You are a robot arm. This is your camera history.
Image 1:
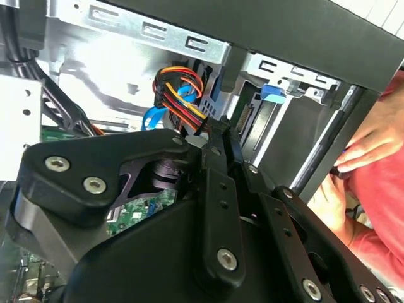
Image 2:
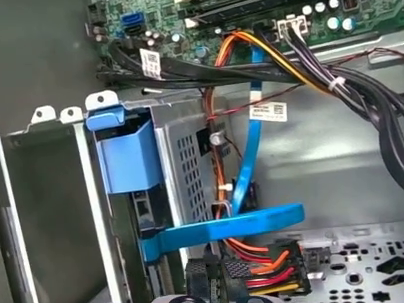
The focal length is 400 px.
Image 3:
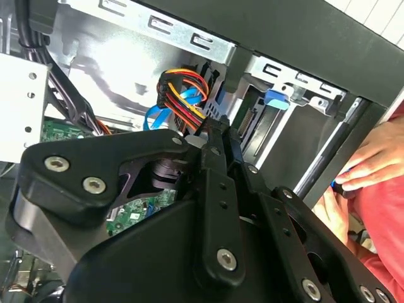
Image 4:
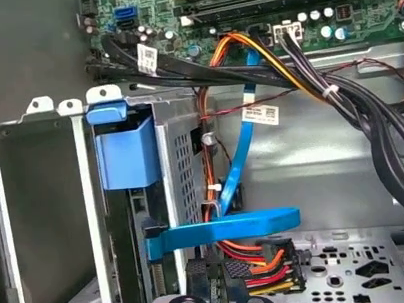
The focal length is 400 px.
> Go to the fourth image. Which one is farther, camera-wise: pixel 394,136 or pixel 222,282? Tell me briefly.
Pixel 394,136 is the more distant one.
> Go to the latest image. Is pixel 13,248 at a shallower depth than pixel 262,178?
Yes
